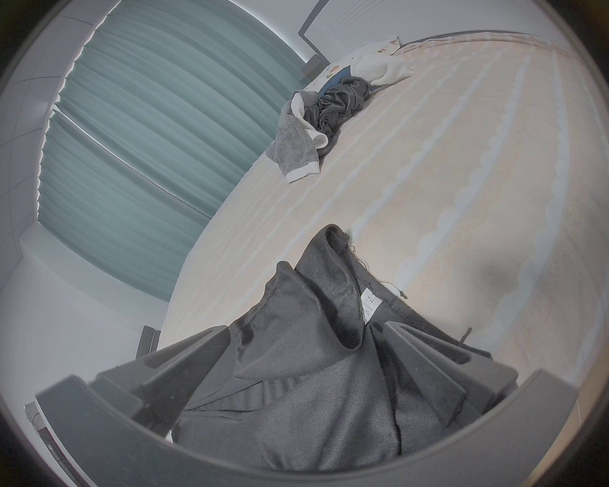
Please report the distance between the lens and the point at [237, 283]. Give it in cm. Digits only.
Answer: 32.4
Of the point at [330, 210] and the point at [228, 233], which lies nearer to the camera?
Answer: point at [330, 210]
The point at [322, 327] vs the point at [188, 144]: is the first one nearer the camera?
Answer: Yes.
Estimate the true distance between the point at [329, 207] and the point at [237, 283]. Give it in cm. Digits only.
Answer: 23.5
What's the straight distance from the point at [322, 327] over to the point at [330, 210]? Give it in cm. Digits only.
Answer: 15.6
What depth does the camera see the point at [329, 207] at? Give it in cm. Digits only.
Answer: 23.6
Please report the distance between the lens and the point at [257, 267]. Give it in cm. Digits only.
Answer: 29.4
